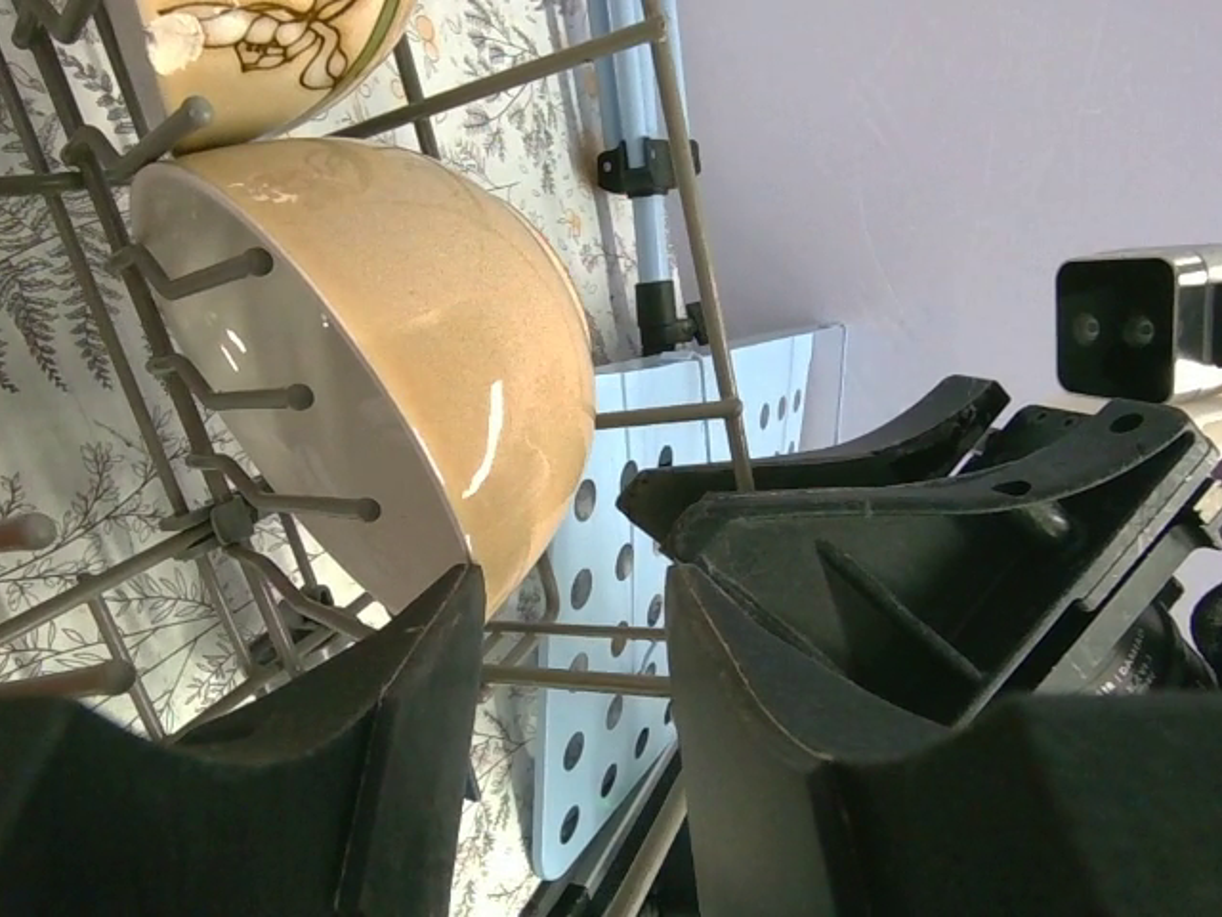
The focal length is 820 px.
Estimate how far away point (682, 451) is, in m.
0.460
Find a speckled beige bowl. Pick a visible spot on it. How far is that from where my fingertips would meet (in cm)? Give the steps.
Where the fingertips would meet: pixel (576, 571), depth ~ 14.9 cm
Speckled beige bowl: pixel (413, 314), depth ~ 13.6 cm
Ahead = object depth - fingertip depth = 13.6 - 14.9 = -1.3 cm
Right of the fingertips ~ -2.7 cm
Down from the fingertips ~ -4.4 cm
Distance = sqrt(ahead**2 + right**2 + down**2) = sqrt((-1.3)**2 + (-2.7)**2 + (-4.4)**2) = 5.3 cm
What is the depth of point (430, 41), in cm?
37.7
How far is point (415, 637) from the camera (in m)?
0.104
